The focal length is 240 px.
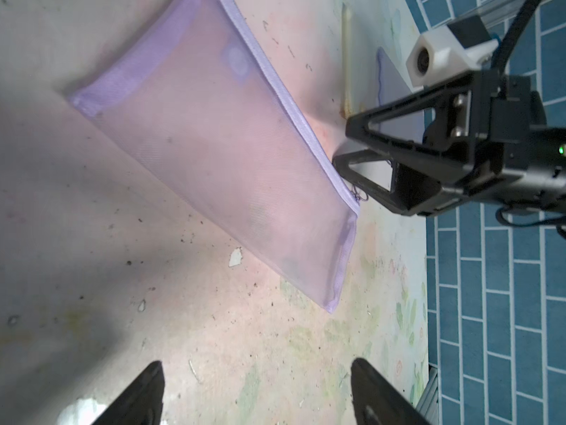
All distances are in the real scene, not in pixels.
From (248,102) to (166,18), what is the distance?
58 mm

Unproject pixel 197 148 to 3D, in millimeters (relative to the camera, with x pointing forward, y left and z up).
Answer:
(128, 48, 32)

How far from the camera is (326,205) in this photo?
0.228 m

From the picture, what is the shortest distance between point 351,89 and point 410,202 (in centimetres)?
13.6

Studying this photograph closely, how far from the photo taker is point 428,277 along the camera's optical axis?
2.039 feet

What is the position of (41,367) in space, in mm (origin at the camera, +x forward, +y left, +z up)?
(74, 88, -53)

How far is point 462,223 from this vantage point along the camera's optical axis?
1.927 feet

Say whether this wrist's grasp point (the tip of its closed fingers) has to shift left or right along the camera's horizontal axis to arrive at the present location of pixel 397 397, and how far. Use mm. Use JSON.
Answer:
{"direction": "right", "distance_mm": 44}

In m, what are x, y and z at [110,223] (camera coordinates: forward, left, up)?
(0.094, 0.074, -0.004)

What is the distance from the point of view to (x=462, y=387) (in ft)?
1.889

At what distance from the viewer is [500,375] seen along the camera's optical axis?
1.765 feet

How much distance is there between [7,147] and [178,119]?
2.60 inches

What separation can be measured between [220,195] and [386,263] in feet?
0.984

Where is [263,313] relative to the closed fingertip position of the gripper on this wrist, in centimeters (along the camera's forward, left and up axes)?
(7.1, 0.5, -1.1)

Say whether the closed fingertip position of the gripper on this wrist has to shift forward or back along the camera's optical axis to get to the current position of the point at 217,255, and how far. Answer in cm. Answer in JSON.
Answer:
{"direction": "forward", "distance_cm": 4.4}

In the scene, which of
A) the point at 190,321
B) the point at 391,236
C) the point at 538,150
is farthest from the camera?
the point at 391,236

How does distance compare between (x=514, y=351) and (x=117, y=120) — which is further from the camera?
(x=514, y=351)

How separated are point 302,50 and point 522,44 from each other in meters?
0.622

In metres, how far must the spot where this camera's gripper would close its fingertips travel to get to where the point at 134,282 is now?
0.064

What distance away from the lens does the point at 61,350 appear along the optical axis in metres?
0.079

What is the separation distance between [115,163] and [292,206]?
0.122 metres

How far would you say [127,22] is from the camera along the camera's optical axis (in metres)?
0.104

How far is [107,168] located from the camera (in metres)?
0.095

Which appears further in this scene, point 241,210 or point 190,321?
point 241,210

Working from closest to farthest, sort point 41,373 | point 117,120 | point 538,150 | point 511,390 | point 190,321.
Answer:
point 41,373 → point 117,120 → point 190,321 → point 538,150 → point 511,390

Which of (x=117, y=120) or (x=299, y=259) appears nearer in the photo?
(x=117, y=120)

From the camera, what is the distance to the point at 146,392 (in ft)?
0.228
